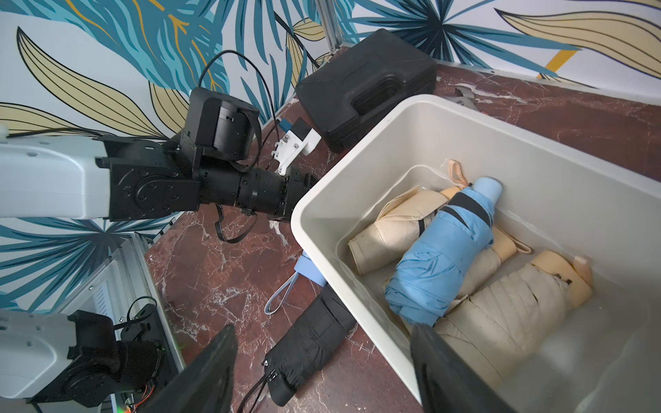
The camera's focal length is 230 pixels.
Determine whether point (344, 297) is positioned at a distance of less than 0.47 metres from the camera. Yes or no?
yes
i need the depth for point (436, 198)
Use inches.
Around 11.5 inches.
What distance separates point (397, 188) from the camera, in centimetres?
Roughly 34.5 centimetres from the viewpoint.
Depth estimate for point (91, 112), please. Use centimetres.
The camera is 42.6 centimetres from point (91, 112).
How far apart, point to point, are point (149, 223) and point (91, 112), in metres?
Around 0.265 metres, point to point.
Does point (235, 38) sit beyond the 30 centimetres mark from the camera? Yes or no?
yes
